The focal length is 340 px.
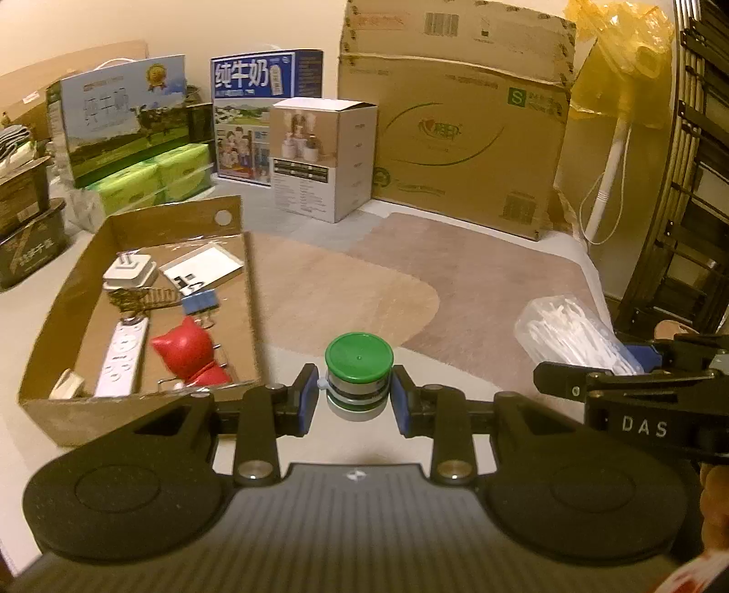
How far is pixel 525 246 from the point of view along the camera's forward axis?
51.8 cm

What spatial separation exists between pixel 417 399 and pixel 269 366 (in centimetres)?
22.1

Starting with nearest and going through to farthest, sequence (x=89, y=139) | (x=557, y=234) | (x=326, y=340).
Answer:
(x=326, y=340), (x=89, y=139), (x=557, y=234)

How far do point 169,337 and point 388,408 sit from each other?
0.184m

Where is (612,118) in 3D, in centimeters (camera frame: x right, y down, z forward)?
(72.3, -47.8, 66.2)

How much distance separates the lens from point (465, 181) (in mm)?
534

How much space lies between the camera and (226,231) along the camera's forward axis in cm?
47.2

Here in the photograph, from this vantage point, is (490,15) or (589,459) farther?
(490,15)

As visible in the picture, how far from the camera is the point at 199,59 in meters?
1.211

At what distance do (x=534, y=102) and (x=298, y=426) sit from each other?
1.761ft

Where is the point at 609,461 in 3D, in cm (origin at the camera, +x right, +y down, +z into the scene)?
(5.4, 3.7, 5.0)

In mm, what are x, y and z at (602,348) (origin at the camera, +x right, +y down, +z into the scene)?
(152, 37, 167)

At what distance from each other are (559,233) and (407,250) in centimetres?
34.0

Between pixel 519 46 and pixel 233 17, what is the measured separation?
129.3 cm

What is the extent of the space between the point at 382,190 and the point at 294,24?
95.0 centimetres

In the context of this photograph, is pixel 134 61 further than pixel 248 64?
No

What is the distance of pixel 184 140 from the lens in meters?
0.593

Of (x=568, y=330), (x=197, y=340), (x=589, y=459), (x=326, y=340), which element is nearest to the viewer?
(x=589, y=459)

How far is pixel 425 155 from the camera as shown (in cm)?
53.9

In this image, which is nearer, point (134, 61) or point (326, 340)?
point (326, 340)

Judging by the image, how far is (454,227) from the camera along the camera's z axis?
550 millimetres

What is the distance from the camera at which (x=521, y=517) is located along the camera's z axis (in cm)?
4.3

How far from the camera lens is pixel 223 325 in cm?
33.3
